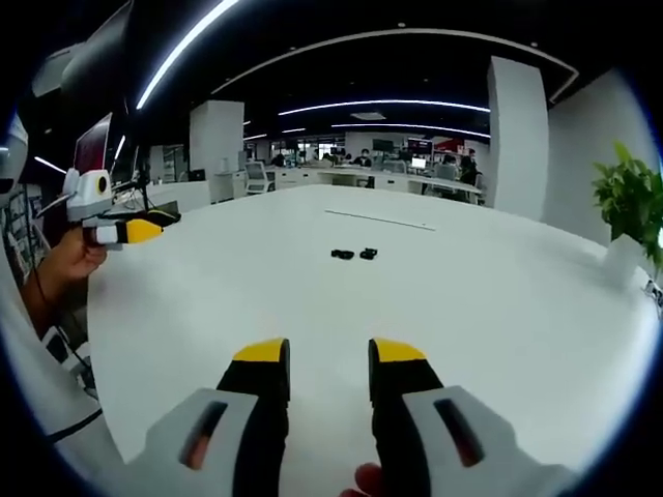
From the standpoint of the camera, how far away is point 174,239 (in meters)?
0.39

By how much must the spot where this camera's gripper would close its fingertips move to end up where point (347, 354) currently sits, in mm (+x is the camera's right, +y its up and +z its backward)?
(2, -28, -31)

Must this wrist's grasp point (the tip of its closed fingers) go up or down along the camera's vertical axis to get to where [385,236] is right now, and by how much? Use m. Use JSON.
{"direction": "up", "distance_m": 0.079}

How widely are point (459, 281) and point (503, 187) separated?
263.4 cm

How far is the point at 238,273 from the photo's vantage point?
271 mm

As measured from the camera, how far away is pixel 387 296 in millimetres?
235

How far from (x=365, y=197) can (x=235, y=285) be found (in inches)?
26.35

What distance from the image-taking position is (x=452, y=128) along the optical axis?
4090 mm

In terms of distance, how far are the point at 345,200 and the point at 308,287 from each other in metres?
0.54

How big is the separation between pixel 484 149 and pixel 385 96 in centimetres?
280.0

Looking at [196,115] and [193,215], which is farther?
[196,115]

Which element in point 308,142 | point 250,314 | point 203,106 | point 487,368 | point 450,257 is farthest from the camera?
point 308,142

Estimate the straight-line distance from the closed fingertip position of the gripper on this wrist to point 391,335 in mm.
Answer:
70

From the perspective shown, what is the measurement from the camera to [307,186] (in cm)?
112.4

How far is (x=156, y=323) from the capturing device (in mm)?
161

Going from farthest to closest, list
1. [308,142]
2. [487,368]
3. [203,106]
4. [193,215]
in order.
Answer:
[308,142], [203,106], [193,215], [487,368]

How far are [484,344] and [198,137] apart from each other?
17.480ft

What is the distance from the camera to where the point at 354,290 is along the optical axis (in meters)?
0.25

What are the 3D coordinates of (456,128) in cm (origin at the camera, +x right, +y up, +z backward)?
(301.4, 289.5, -402.8)

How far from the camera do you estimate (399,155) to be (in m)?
4.65

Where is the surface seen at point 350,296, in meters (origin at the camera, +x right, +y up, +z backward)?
(0.021, -0.052, -0.235)

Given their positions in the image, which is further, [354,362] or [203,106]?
[203,106]

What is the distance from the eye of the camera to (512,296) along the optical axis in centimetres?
21.5

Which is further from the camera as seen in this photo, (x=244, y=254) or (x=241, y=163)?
(x=241, y=163)

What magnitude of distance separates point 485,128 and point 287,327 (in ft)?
18.25

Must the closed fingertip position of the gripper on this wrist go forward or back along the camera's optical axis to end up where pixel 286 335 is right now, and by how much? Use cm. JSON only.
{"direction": "forward", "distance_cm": 4.8}

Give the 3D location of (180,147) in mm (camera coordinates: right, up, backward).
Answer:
(-3972, 2686, -4289)
